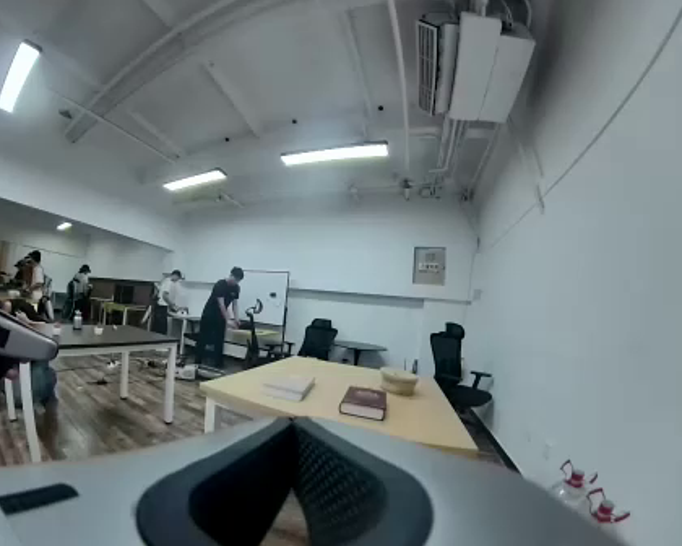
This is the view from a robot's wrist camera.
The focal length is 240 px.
the grey book at pixel (x=291, y=387) depth (metres): 0.85
point (x=473, y=207) depth (metres): 3.53
the red book at pixel (x=362, y=403) depth (metres): 0.78
